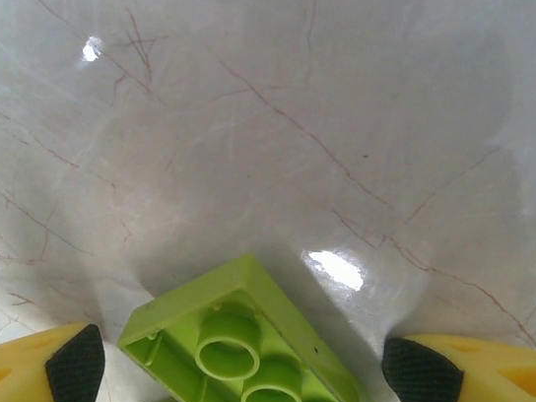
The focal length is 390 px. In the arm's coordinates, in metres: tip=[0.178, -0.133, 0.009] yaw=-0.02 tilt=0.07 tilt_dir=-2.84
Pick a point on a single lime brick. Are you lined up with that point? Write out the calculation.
Single lime brick: pixel (235, 343)
Where the gripper would land: (252, 342)
Error right in the image ≈ -0.003 m
Error up in the image ≈ 0.010 m
Image right, in the arm's axes = (cos(yaw), sin(yaw)) = (cos(-0.02), sin(-0.02)) = (1.000, -0.020)
Image up, in the arm's axes = (-sin(yaw), cos(yaw)) = (0.020, 1.000)
Move = error right × image right + error up × image up = -0.003 × (1.000, -0.020) + 0.010 × (0.020, 1.000) = (-0.003, 0.010) m
New position = tip + move = (0.178, -0.133) + (-0.003, 0.010) = (0.175, -0.123) m
Length of the move = √((-0.003)² + 0.010²) = 0.010 m
Lined up (within 0.02 m)? 0.010 < 0.02, so yes
